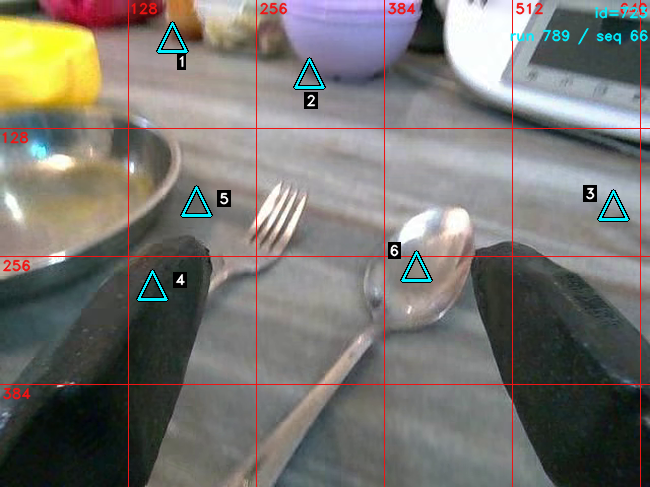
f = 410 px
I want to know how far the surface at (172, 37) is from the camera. 49.8 cm
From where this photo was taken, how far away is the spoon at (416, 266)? 17.5 cm
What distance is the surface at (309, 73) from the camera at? 40.3 cm
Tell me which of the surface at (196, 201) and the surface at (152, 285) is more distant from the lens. the surface at (196, 201)
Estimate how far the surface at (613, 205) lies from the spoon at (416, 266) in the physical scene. 14.0 cm
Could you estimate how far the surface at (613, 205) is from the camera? 23.1 cm
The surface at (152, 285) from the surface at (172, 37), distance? 52.0 cm
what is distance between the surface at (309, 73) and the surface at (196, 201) 23.8 cm
